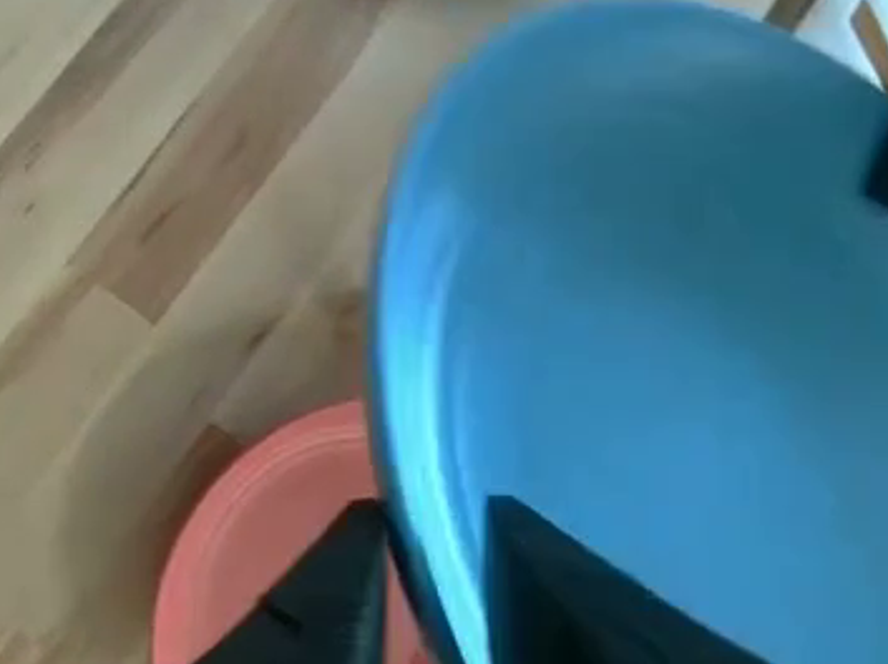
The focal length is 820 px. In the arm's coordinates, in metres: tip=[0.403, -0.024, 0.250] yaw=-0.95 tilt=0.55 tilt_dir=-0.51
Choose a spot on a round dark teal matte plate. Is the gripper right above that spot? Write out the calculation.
Round dark teal matte plate: at (803, 391)
Spot straight below the gripper: (441, 533)
Error right in the image ≈ 0.110 m
Error up in the image ≈ 0.010 m
Image right, in the arm's axes = (cos(yaw), sin(yaw)) = (cos(-0.95), sin(-0.95)) = (0.582, -0.813)
Image up, in the arm's axes = (-sin(yaw), cos(yaw)) = (0.813, 0.582)
Move = error right × image right + error up × image up = 0.110 × (0.582, -0.813) + 0.010 × (0.813, 0.582) = (0.072, -0.084) m
New position = tip + move = (0.403, -0.024) + (0.072, -0.084) = (0.475, -0.108) m
Distance to move = √(0.072² + (-0.084)²) = 0.111 m
Lined up (within 0.02 m)? 0.111 ≥ 0.02, so no
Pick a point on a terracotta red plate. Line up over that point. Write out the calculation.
Terracotta red plate: at (293, 481)
Spot straight below the gripper: (441, 533)
Error right in the image ≈ 0.090 m (measured in the arm's xy plane; from this camera angle, the point appears left of the landing spot)
Error up in the image ≈ -0.058 m (measured in the arm's xy plane; from this camera angle, the point appears above the landing spot)
Image right, in the arm's axes = (cos(yaw), sin(yaw)) = (cos(-0.95), sin(-0.95)) = (0.582, -0.813)
Image up, in the arm's axes = (-sin(yaw), cos(yaw)) = (0.813, 0.582)
Move = error right × image right + error up × image up = 0.090 × (0.582, -0.813) + (-0.058) × (0.813, 0.582) = (0.005, -0.107) m
New position = tip + move = (0.403, -0.024) + (0.005, -0.107) = (0.408, -0.131) m
Distance to move = √(0.005² + (-0.107)²) = 0.107 m
Lined up before moving (within 0.02 m)? 0.107 ≥ 0.02, so no
